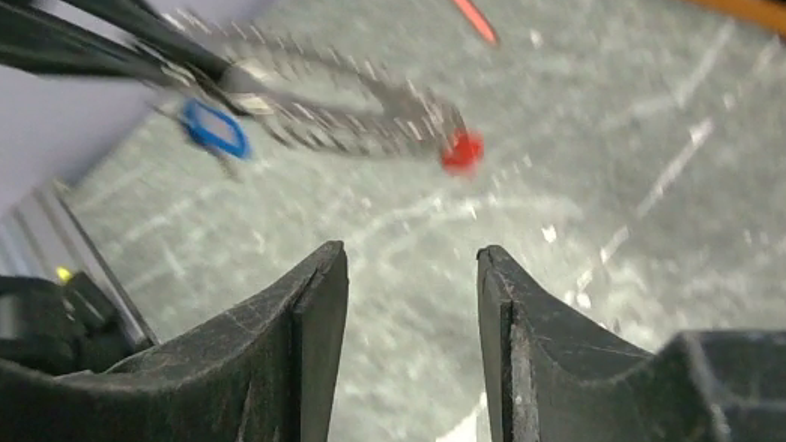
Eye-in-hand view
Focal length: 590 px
Left or right of the gripper: the blue tag at pixel (215, 131)? Tell me briefly.
The blue tag at pixel (215, 131)? left.
Along the approach direction, how far is the blue tag at pixel (215, 131) past the fingertips? Tell me briefly.
3.8 in in the pointing direction.
